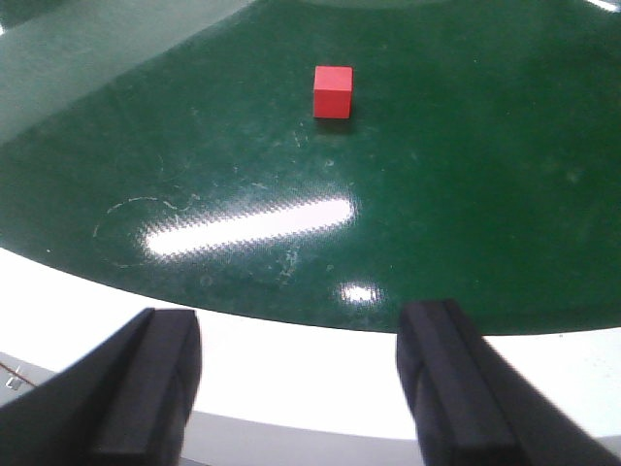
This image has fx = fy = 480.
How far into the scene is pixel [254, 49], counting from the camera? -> roughly 54.6 cm
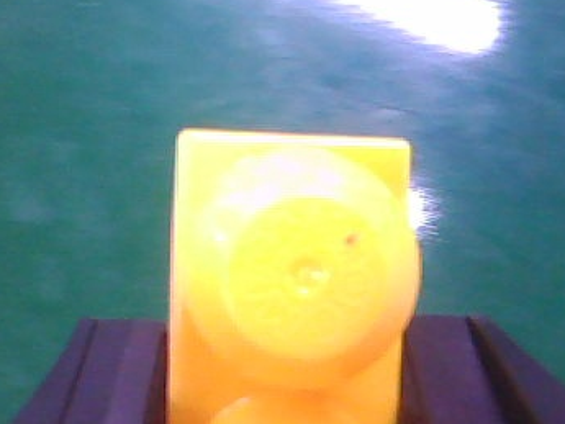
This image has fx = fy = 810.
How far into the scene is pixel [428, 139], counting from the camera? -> roughly 32.0 cm
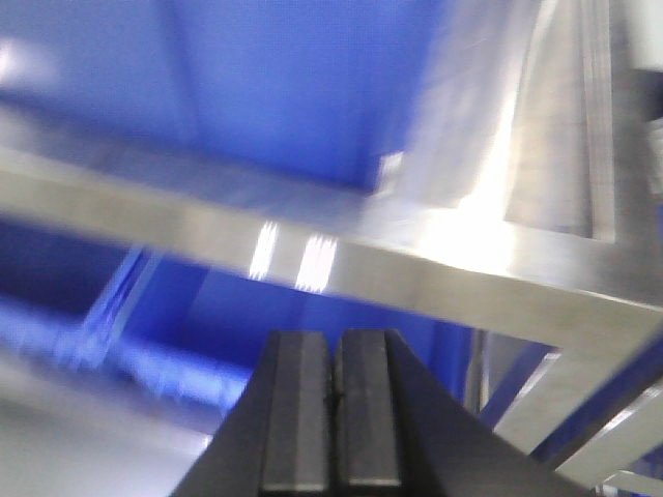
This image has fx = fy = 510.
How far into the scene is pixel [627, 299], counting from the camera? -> roughly 26.8 cm
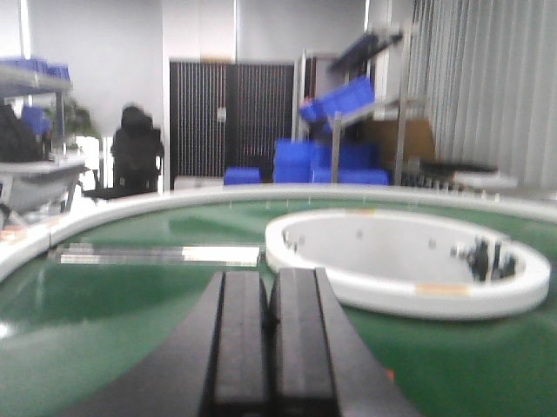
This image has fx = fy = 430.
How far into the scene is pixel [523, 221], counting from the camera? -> roughly 138.3 cm
